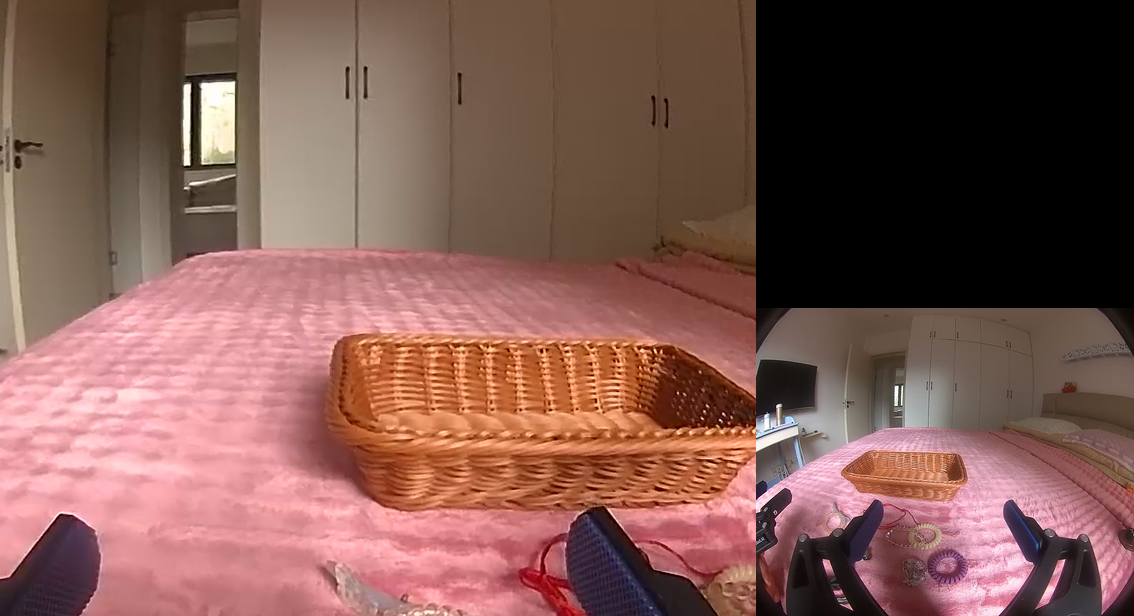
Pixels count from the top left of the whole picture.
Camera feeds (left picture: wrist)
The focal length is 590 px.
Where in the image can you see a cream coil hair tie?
(752, 596)

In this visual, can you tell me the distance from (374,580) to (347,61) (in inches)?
82.33

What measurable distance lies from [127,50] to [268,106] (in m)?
2.210

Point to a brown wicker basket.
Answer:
(543,421)

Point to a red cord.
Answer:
[552, 587]

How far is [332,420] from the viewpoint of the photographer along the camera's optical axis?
302mm

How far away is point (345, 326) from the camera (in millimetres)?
724

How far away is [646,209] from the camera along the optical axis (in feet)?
7.352

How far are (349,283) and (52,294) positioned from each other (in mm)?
1857

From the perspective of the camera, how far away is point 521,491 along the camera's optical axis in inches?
12.46

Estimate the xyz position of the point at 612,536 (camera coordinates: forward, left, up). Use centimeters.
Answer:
(9.4, -4.3, -4.0)

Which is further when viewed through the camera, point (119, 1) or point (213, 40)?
point (213, 40)

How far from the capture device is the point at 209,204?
4.652m

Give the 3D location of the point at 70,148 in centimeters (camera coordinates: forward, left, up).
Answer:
(238.1, 139.9, 76.1)

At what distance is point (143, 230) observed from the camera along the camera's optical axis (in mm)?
3799

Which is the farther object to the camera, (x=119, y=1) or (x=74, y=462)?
(x=119, y=1)

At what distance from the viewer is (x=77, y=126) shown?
95.46 inches

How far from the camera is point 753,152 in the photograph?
2.155m

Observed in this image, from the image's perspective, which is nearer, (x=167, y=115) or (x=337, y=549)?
(x=337, y=549)

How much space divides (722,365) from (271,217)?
1789 mm
